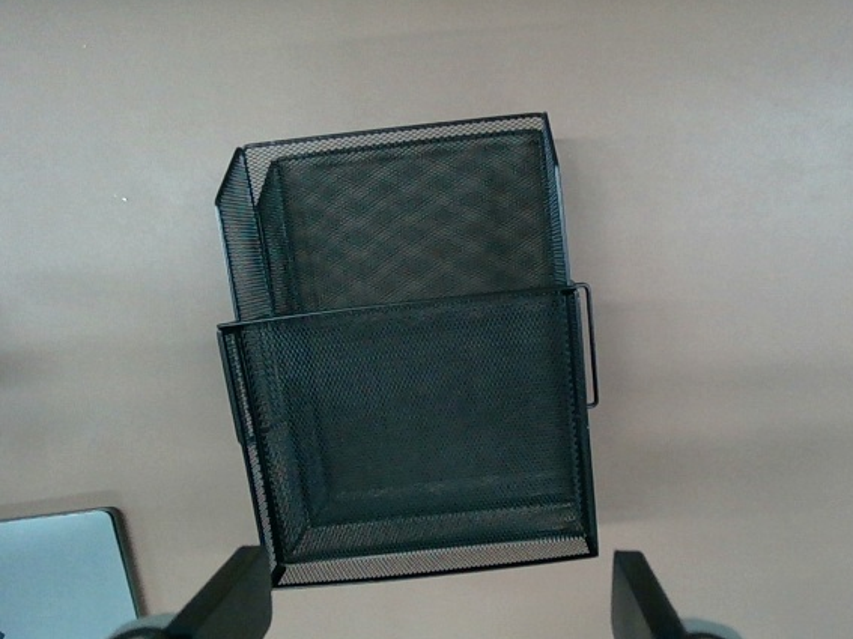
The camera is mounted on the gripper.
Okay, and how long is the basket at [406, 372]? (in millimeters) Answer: 374
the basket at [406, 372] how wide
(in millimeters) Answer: 253
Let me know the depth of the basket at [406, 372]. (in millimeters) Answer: 552
